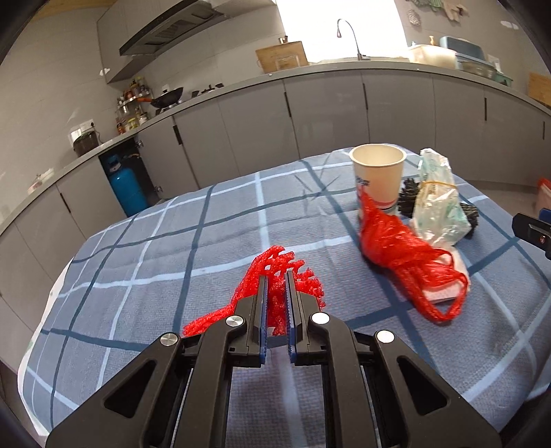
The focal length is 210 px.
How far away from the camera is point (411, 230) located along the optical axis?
0.174m

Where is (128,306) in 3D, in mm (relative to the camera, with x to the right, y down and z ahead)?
(-188, 105, 215)

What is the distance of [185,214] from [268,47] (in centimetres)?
148.7

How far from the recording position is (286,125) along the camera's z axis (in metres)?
1.127

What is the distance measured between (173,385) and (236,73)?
76.52 inches

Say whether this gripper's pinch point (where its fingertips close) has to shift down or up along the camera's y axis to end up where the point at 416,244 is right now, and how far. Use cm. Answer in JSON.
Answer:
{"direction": "up", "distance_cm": 1.9}

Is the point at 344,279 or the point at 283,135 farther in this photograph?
the point at 283,135

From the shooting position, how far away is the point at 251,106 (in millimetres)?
1102

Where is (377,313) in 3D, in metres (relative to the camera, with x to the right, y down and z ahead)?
(0.088, 0.073, 0.153)

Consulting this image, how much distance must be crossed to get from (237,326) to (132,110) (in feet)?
8.238

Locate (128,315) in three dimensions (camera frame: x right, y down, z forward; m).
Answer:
(-0.179, 0.111, 0.203)

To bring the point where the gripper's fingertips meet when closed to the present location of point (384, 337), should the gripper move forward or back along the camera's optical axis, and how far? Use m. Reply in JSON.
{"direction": "back", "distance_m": 0.070}

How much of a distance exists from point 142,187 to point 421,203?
2.026 metres

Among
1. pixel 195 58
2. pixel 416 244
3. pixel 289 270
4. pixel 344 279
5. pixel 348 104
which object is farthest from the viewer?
pixel 195 58

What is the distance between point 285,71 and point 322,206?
1017 mm

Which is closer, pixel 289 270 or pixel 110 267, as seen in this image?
pixel 289 270

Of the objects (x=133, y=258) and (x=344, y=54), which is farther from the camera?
(x=344, y=54)

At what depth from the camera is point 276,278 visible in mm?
121

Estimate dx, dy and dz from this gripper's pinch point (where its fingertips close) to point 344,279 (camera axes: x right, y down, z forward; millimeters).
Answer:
(69, 16, 61)

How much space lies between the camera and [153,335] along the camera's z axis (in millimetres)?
178

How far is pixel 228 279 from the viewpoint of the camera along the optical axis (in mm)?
225

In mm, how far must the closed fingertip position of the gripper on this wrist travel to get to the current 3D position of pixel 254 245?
132

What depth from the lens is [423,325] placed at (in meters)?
0.128

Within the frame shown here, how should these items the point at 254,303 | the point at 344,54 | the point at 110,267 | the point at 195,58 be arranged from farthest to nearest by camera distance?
the point at 195,58
the point at 344,54
the point at 110,267
the point at 254,303

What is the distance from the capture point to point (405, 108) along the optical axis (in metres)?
0.857

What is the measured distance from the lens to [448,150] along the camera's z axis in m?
0.888

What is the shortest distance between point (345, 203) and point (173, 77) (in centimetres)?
218.1
